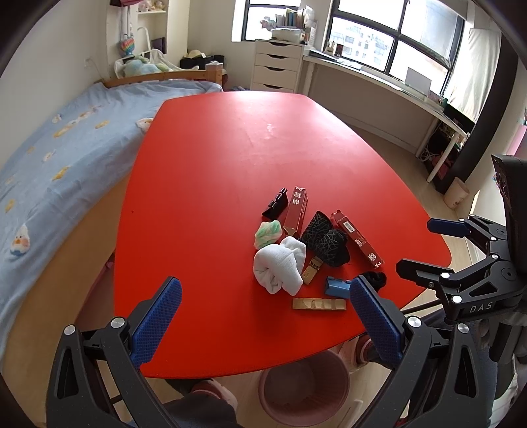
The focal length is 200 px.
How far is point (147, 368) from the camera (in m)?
0.128
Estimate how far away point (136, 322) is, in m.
0.067
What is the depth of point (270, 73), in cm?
116.1
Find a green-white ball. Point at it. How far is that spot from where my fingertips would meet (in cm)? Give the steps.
Where the fingertips would meet: at (265, 275), depth ≈ 13.1 cm
Green-white ball: at (267, 233), depth ≈ 22.2 cm
Ahead = object depth − fingertip depth = 22.2 − 13.1 = 9.1 cm
Right of the fingertips ≈ 0.3 cm
Down from the fingertips ≈ -2.3 cm
Total distance = √(ahead² + right² + down²) = √(9.1² + 0.3² + (-2.3)²) = 9.4 cm
